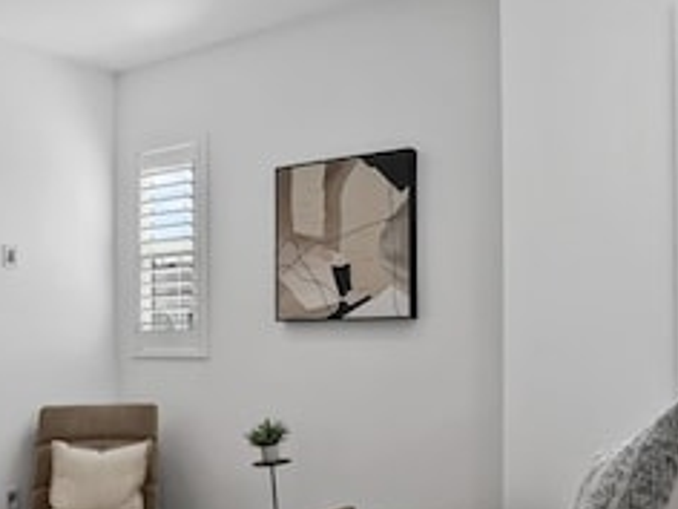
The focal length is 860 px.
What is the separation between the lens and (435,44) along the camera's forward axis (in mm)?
4118

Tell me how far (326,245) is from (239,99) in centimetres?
104

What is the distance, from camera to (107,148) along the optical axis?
5.31 m

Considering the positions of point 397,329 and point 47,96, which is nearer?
point 397,329

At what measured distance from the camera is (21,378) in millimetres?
4704

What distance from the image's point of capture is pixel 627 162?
10.4 ft

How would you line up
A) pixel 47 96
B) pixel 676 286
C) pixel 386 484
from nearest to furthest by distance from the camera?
pixel 676 286, pixel 386 484, pixel 47 96

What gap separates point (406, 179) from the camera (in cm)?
409

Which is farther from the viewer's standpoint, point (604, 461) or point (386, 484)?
point (386, 484)

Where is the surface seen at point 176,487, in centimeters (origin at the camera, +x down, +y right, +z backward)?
(135, -94, -481)

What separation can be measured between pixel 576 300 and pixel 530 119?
2.40 ft

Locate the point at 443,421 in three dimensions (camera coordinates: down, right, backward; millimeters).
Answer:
(778, 482, -3905)

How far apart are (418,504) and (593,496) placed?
9.10 feet

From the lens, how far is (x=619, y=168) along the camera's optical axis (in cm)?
318

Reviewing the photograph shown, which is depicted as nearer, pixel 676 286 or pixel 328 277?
pixel 676 286

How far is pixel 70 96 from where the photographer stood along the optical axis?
16.8 ft

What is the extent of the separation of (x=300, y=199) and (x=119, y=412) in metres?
1.52

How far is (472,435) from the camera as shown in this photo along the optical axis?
382 centimetres

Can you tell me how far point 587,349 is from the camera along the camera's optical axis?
3170 millimetres

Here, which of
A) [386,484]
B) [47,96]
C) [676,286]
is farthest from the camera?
[47,96]

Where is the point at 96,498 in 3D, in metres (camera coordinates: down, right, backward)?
(1.22, -1.21, -4.14)

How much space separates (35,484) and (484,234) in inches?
104

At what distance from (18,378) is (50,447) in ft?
1.58
